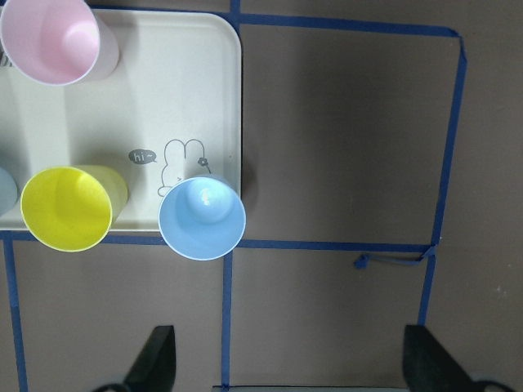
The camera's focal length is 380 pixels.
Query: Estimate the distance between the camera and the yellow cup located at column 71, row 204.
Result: Roughly 14.9 in
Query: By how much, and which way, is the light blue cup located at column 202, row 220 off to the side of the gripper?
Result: Left 3.2 in
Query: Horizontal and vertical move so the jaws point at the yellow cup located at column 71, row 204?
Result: Left 8.1 in, up 1.0 in
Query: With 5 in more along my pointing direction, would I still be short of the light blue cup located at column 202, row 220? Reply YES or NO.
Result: YES
